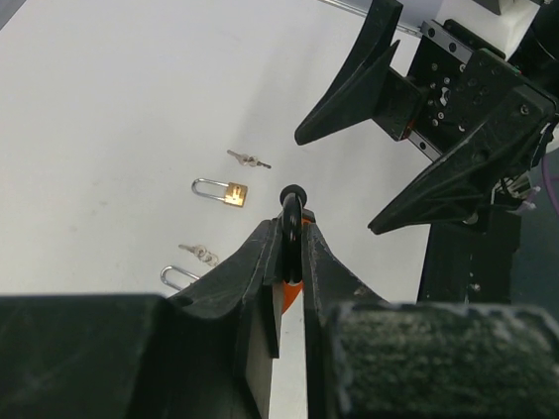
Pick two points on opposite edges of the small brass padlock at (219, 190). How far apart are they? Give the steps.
Real span ≈ 7.5 cm
Edge pixels: (193, 184), (245, 197)
Span in the image = √((245 − 193)² + (197 − 184)²) = 54 px
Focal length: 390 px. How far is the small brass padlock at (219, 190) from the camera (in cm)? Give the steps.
Depth = focal length × real span / span in the image = 390 × 7.5 / 54 = 54.2 cm
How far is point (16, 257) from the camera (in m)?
0.464
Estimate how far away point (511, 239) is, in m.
0.585
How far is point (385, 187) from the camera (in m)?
0.584
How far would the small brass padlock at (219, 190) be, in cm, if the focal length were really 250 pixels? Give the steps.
Depth = focal length × real span / span in the image = 250 × 7.5 / 54 = 34.7 cm
